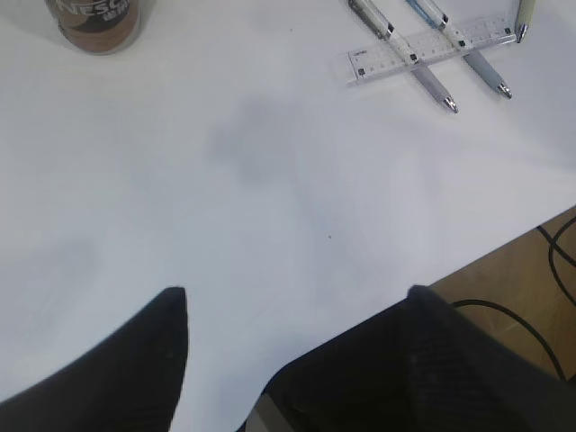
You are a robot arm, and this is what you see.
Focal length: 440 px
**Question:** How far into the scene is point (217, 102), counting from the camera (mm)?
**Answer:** 342

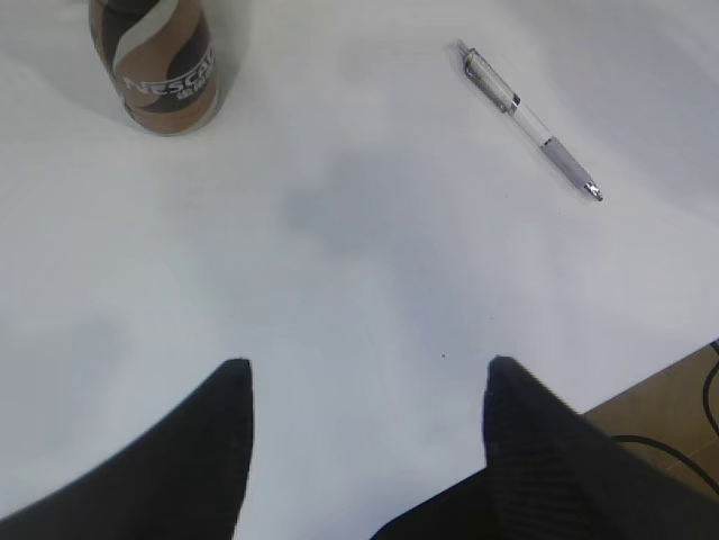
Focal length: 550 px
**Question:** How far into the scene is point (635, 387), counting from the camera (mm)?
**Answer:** 363

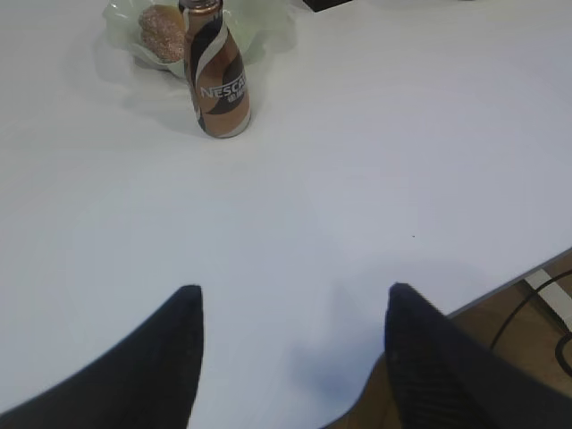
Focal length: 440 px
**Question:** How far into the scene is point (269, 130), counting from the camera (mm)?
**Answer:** 468

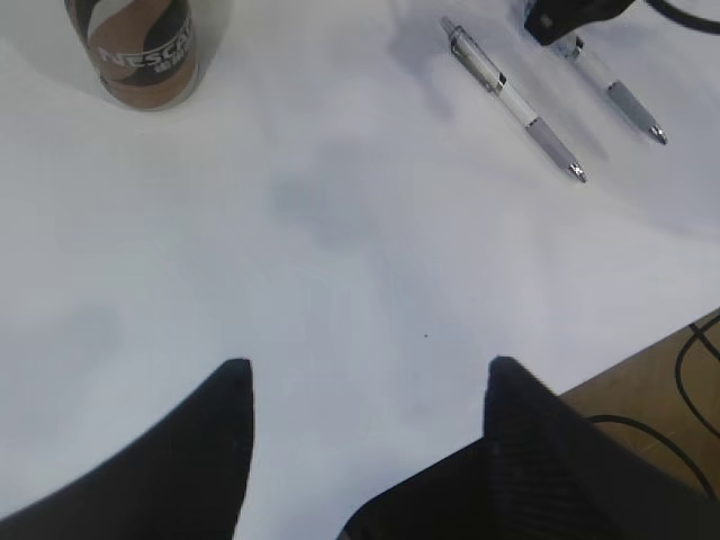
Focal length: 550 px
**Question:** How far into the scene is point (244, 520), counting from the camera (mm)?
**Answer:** 302

